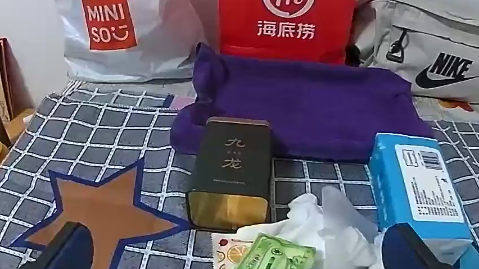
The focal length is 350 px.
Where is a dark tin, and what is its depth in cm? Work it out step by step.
Pixel: (231, 171)
Edges: (192, 172), (271, 177)
Size in the image = √((271 - 192)² + (177 - 172)²) = 79 px
Physical size ≈ 7.7 cm
Depth = focal length · physical size / size in the image = 350 · 7.7 / 79 = 34.1 cm
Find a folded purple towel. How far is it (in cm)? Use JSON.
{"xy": [301, 101], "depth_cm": 54.7}
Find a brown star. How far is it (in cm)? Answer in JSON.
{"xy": [111, 230], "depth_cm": 34.1}
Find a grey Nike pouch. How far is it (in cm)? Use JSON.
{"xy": [435, 51], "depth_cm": 53.8}
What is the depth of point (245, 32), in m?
0.575
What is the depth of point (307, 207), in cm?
32.9
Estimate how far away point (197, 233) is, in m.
0.350
